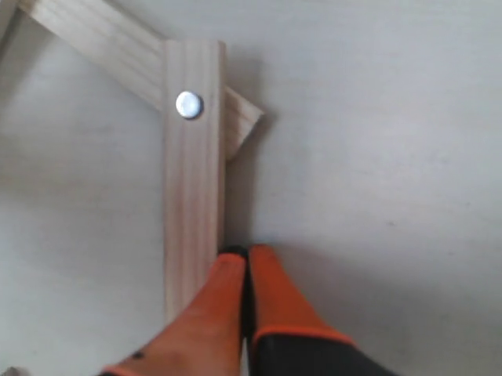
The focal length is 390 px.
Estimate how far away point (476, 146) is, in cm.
11.1
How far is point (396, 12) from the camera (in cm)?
11.0
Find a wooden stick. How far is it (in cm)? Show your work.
Pixel: (194, 68)
Opposite edges: (165, 181), (223, 181)
Span in pixels = 223 − 165 = 58 px
Real span ≈ 1.6 cm
Distance = focal length × real span ÷ span in pixels = 390 × 1.6 ÷ 58 = 10.8 cm
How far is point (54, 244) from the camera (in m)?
0.14
